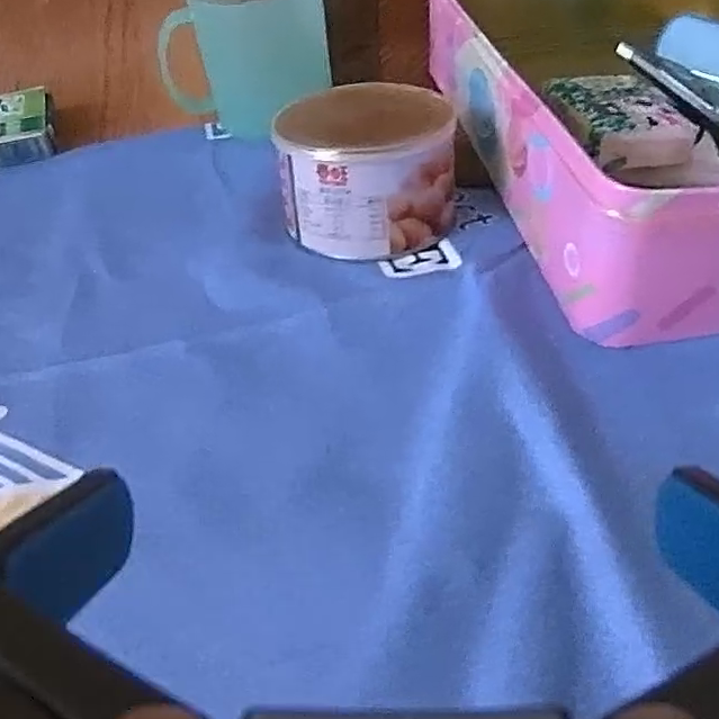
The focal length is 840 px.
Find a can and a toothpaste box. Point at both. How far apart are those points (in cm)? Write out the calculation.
Can: pixel (362, 151), depth ≈ 36.2 cm
Toothpaste box: pixel (6, 129), depth ≈ 48.7 cm
Difference in the image plane ≈ 24.0 cm
Depth difference = 48.7 − 36.2 = 12.5 cm
Distance = √(difference in the image plane² + depth difference²) = √(24.0² + 12.5²) = 27.1 cm
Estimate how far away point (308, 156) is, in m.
0.366
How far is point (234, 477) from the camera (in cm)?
28.4
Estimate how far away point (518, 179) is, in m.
0.384
